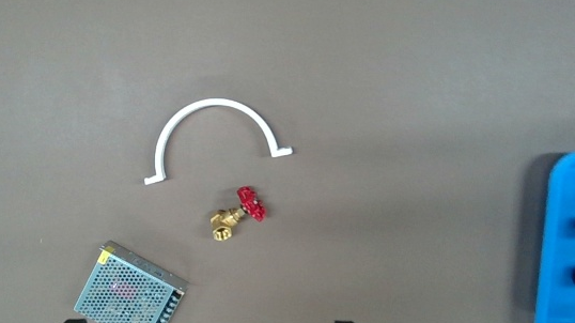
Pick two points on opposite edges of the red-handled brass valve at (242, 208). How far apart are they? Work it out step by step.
Actual size ≈ 7.2 cm
Edges: (212, 224), (259, 200)
Size in pixels = √((259 − 212)² + (224 − 200)²) = 53 px
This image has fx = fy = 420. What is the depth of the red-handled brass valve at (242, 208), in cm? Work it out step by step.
Distance from the camera = focal length × actual size / size in pixels = 420 × 7.2 / 53 = 57.1 cm
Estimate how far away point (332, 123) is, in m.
0.554
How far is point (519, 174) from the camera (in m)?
0.553
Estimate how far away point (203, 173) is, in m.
0.570
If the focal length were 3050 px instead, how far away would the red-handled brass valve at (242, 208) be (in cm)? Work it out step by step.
Distance from the camera = focal length × actual size / size in pixels = 3050 × 7.2 / 53 = 414.3 cm
